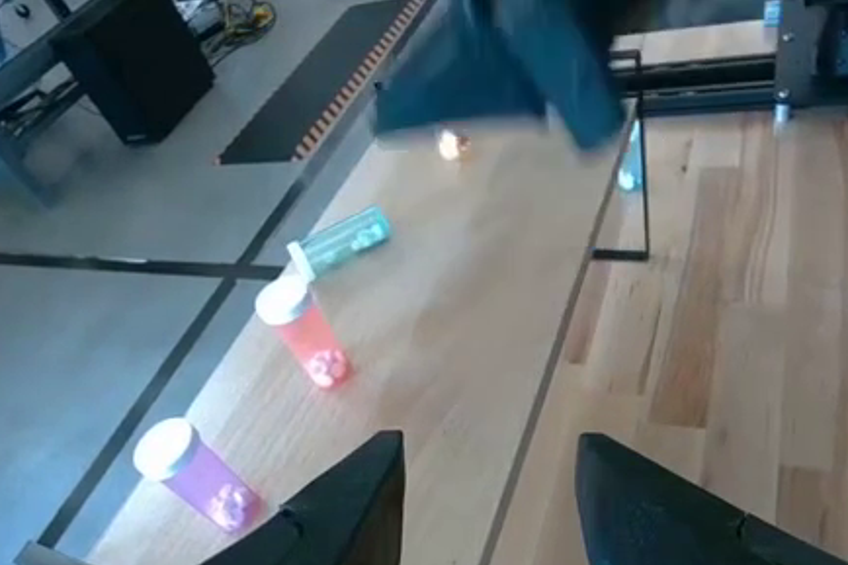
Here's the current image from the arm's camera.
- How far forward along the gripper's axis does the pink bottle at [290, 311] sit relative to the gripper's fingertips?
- 0.193 meters
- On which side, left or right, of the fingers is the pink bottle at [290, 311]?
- left
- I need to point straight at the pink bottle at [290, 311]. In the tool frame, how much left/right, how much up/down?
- 0.084 meters to the left and 0.029 meters down
